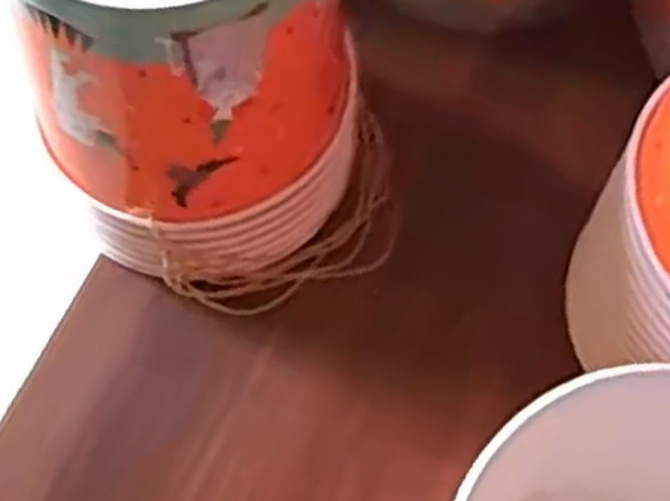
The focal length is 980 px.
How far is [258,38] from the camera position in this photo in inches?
14.81

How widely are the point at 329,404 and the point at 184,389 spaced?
0.073 metres

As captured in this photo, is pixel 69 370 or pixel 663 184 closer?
pixel 663 184

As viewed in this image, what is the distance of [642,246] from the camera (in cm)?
41.2

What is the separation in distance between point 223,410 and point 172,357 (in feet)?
0.126

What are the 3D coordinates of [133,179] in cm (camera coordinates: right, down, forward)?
(-9.0, -3.1, 43.0)

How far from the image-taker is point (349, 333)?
0.508 metres

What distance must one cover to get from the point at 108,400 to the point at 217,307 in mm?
73

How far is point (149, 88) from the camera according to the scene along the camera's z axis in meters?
0.379

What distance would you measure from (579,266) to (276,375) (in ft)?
0.548

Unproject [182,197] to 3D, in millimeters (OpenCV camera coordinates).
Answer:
(-69, -24, 437)

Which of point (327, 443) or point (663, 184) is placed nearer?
point (663, 184)

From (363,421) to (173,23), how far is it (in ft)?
0.741

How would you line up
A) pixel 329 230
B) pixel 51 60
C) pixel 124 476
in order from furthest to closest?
pixel 329 230, pixel 124 476, pixel 51 60

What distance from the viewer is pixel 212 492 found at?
46.8 cm

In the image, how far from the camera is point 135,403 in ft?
1.586

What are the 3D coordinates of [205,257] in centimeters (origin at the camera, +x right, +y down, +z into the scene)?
(-6.5, 0.4, 48.4)

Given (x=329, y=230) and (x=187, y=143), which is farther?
(x=329, y=230)

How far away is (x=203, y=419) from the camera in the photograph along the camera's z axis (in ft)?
1.588

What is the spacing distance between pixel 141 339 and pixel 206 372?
3.8 centimetres

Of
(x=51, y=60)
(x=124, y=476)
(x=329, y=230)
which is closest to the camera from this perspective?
(x=51, y=60)

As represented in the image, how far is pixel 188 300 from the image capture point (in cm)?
50.6

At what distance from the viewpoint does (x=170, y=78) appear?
375 mm
